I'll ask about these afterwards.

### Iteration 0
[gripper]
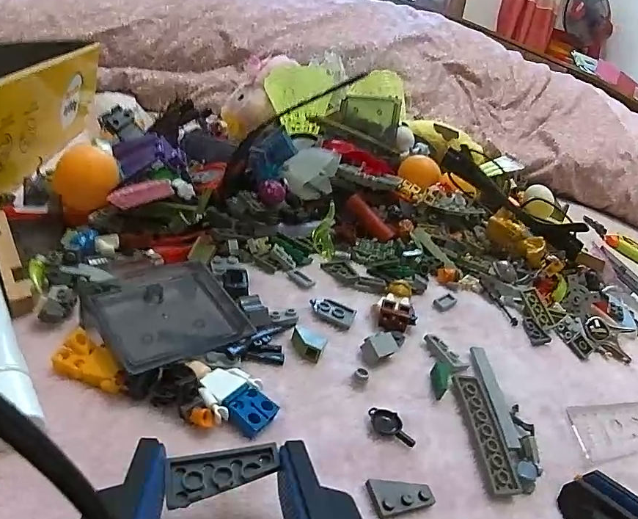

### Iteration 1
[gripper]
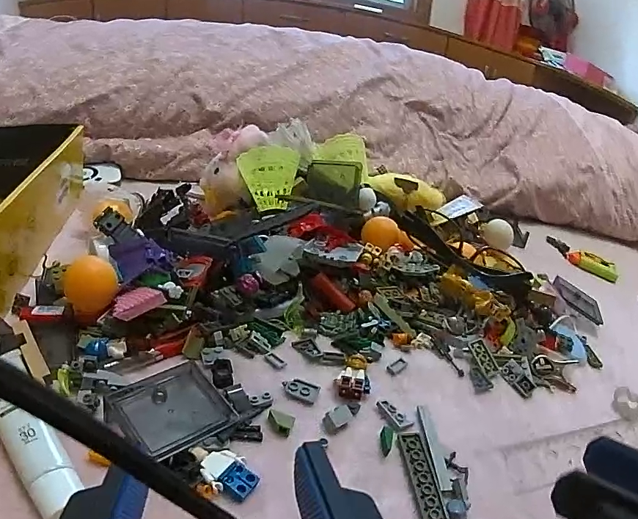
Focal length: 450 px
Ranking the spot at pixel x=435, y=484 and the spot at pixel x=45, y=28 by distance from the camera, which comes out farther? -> The spot at pixel x=45, y=28
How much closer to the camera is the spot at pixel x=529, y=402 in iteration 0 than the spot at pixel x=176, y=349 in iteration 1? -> 0.071 m
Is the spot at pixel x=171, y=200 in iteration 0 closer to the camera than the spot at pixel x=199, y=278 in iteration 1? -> Yep
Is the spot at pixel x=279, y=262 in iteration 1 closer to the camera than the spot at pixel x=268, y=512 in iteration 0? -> Nope
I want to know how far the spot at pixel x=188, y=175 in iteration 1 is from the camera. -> About 0.541 m
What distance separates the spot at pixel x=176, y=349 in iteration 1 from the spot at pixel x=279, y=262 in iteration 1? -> About 0.102 m
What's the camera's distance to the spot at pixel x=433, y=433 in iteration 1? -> About 0.259 m
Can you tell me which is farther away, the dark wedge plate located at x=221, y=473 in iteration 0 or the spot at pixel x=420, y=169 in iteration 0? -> The spot at pixel x=420, y=169 in iteration 0
